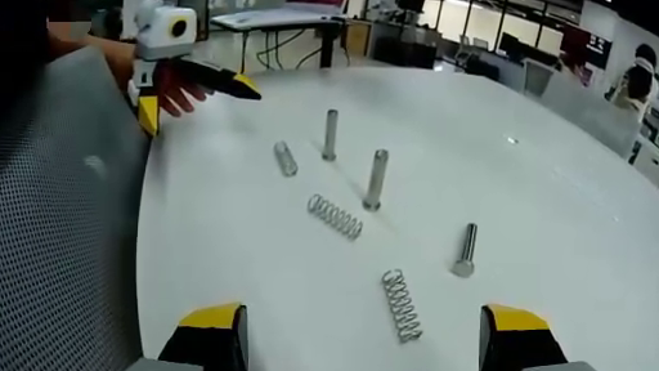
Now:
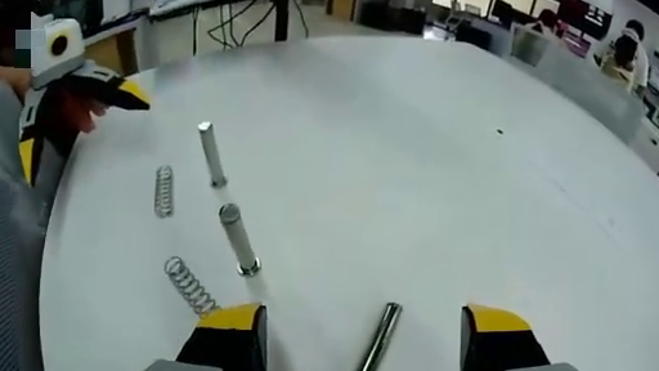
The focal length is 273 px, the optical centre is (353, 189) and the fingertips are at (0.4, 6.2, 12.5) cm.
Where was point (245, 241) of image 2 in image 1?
[381, 177]
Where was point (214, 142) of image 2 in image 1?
[335, 123]
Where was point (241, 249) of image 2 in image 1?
[377, 184]
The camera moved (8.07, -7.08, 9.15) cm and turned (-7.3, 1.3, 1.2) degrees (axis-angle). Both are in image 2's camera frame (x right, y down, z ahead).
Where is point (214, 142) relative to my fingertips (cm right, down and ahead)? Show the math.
Match in image 1: (335, 123)
Lens distortion: too large to triangulate
Depth ≈ 19.2 cm
Right of the camera ≈ -11.0 cm
Down from the camera ≈ -3.7 cm
Offset = (right, down, depth) − fingertips = (-11.0, -3.7, 19.2) − (0.4, 6.2, 12.5) = (-11.4, -9.9, 6.7) cm
Between the fingers? no
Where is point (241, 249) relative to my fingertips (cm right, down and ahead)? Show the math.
Match in image 1: (377, 184)
Lens distortion: small
Corrected for the turn = (377, 184) rotated by (7.3, -1.3, -1.2) degrees = (371, 149)
Disparity in x = 371 − 241 = 130 px
Pixels from centre = 371 − 353 = 18 px
Depth = (focal length × move right − pixels from centre × move ahead) / disparity = (273 × 8.07 − 18 × 9.15) / 130 = (2203.11 − 164.7) / 130 = 2038.41 / 130 = 15.7 cm
Right of the camera ≈ -7.0 cm
Down from the camera ≈ 3.8 cm
Offset = (right, down, depth) − fingertips = (-7.0, 3.8, 15.7) − (0.4, 6.2, 12.5) = (-7.4, -2.4, 3.2) cm
Between the fingers? no
